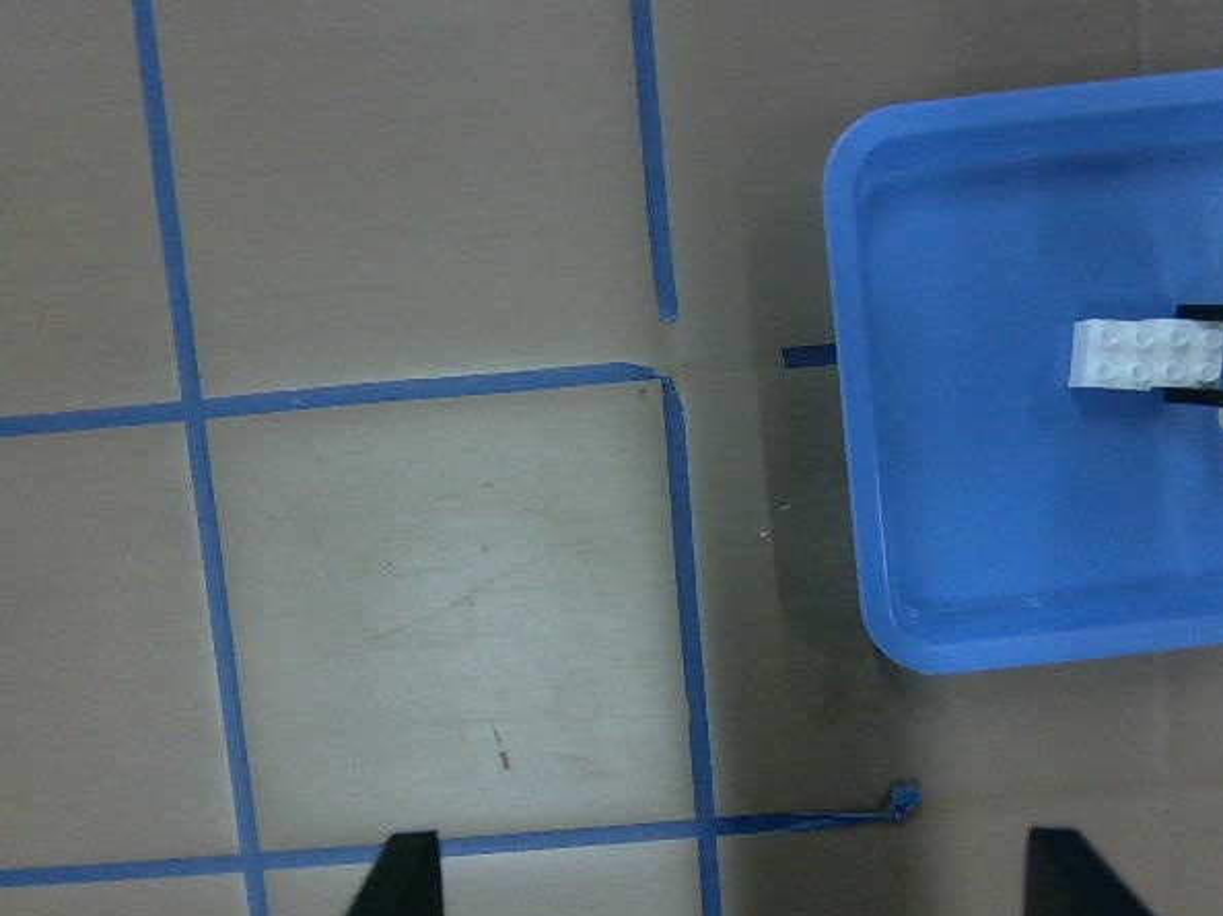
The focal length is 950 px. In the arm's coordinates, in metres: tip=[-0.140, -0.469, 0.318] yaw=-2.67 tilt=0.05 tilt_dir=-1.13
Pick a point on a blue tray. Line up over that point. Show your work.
Blue tray: at (1040, 519)
Where the gripper would land: (693, 570)
Gap right in the picture ≈ 0.175 m
Gap up in the picture ≈ 0.022 m
Picture right, in the arm's axes = (cos(yaw), sin(yaw)) = (cos(-2.67), sin(-2.67)) = (-0.891, -0.454)
Picture up, in the arm's axes = (-sin(yaw), cos(yaw)) = (0.454, -0.891)
Move = gap right × picture right + gap up × picture up = 0.175 × (-0.891, -0.454) + 0.022 × (0.454, -0.891) = (-0.146, -0.099) m
Target = tip + move = (-0.140, -0.469) + (-0.146, -0.099) = (-0.286, -0.568) m
Length of the move = √((-0.146)² + (-0.099)²) = 0.176 m
Lined up already (within 0.02 m)? 0.176 ≥ 0.02, so no
